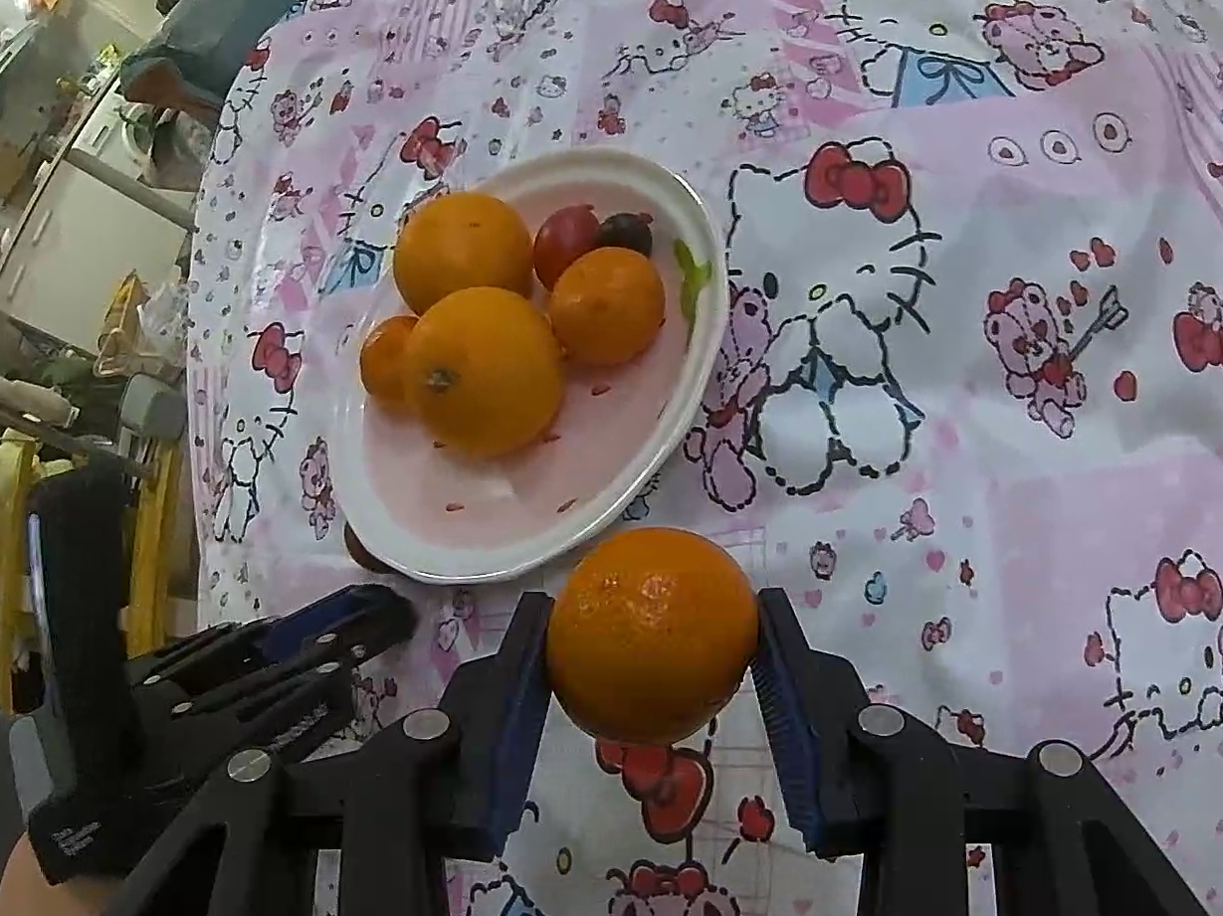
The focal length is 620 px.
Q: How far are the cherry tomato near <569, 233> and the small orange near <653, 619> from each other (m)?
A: Around 0.191 m.
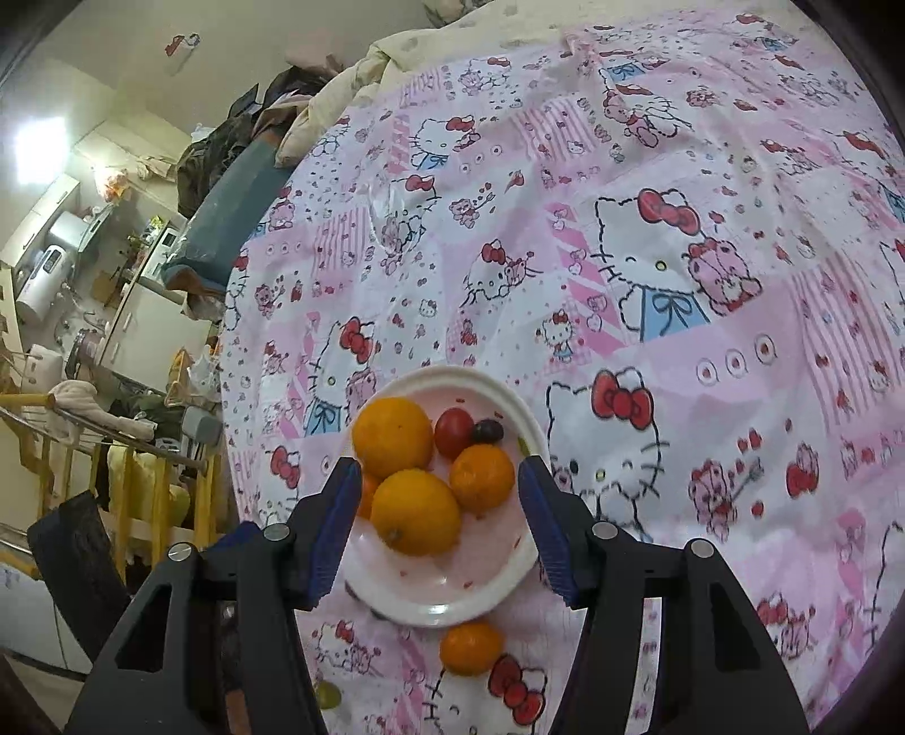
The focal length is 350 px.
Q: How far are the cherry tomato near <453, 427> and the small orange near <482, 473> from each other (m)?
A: Around 0.045 m.
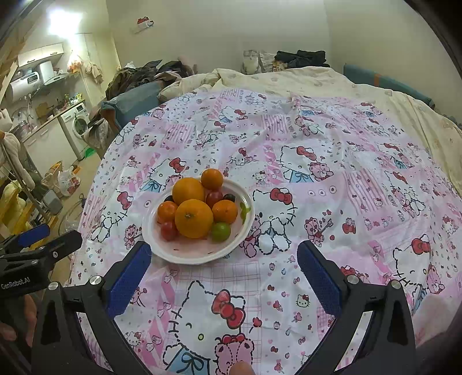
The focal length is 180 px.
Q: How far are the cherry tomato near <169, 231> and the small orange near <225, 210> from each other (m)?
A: Around 0.099 m.
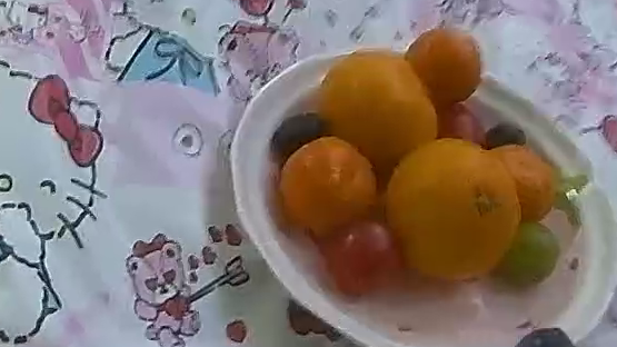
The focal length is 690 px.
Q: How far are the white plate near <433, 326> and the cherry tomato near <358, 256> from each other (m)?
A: Around 0.047 m.
